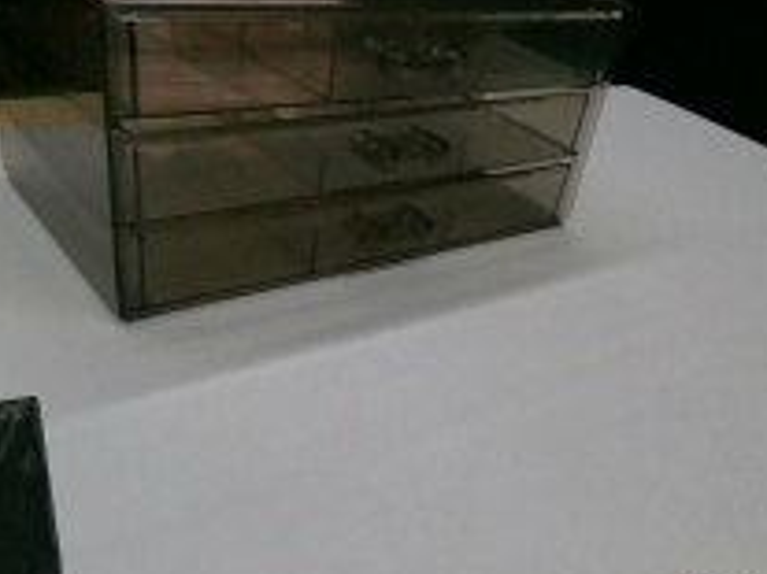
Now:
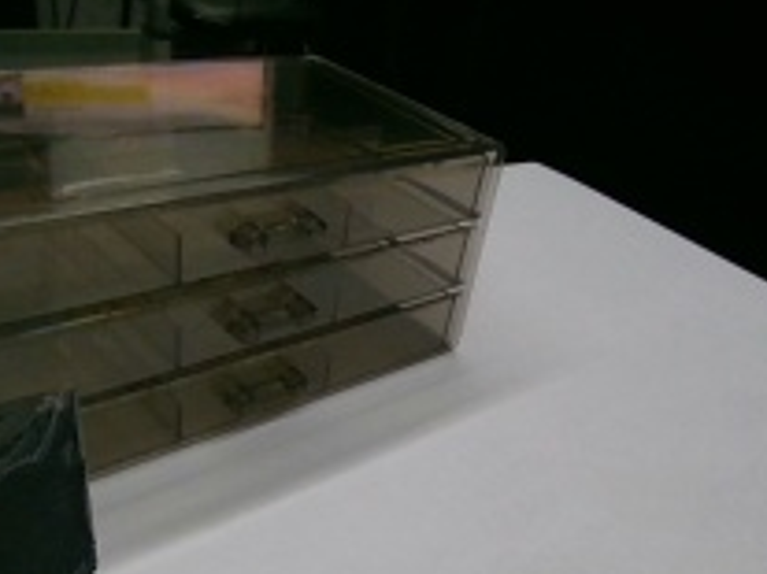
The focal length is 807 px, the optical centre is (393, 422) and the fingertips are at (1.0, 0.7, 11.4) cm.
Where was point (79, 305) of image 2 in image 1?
[244, 107]
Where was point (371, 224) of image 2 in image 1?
[505, 70]
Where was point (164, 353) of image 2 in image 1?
[310, 175]
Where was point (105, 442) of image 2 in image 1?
[237, 268]
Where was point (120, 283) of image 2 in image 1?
[279, 92]
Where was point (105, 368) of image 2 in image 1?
[257, 181]
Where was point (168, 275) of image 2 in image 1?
[321, 91]
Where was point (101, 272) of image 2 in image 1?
[264, 80]
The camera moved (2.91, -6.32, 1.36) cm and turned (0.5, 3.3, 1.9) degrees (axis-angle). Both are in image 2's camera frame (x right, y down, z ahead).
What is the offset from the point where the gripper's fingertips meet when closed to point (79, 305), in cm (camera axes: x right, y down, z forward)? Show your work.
Same point in image 1: (244, 107)
Lens distortion: small
Corrected for the turn = (244, 107) rotated by (-0.5, -3.3, -1.9) degrees = (186, 117)
Parallax in y = 117 - 305 = -188 px
Pixels from centre = 117 - 422 = -305 px
Depth = (focal length × move down - pixels from centre × move ahead) / parallax = (807 × (-6.32) - (-305) × 1.36) / (-188) = (-5100.24 - (-414.8)) / (-188) = -4685.44 / (-188) = 24.9 cm
Right of the camera = (x - centre x) × depth / focal length = (79 - 393) × 24.9 / 807 = -9.7 cm
Down from the camera = (y - centre y) × depth / focal length = (305 - 422) × 24.9 / 807 = -3.6 cm
From the fingertips = (right, down, depth) - fingertips = (-9.7, -3.6, 24.9) - (1.0, 0.7, 11.4) = (-10.7, -4.3, 13.5) cm
If I closed now, would that point be between the fingertips? no
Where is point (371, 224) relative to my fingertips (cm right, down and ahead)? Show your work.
Same point in image 1: (505, 70)
Lens distortion: small
Corrected for the turn = (505, 70) rotated by (-0.5, -3.3, -1.9) degrees = (446, 78)
Parallax in y = 78 - 224 = -146 px
Pixels from centre = 78 - 422 = -344 px
Depth = (focal length × move down - pixels from centre × move ahead) / parallax = (807 × (-6.32) - (-344) × 1.36) / (-146) = (-5100.24 - (-467.84)) / (-146) = -4632.4 / (-146) = 31.7 cm
Right of the camera = (x - centre x) × depth / focal length = (371 - 393) × 31.7 / 807 = -0.9 cm
Down from the camera = (y - centre y) × depth / focal length = (224 - 422) × 31.7 / 807 = -7.8 cm
From the fingertips = (right, down, depth) - fingertips = (-0.9, -7.8, 31.7) - (1.0, 0.7, 11.4) = (-1.9, -8.5, 20.3) cm
If I closed now, would that point be between the fingertips? no
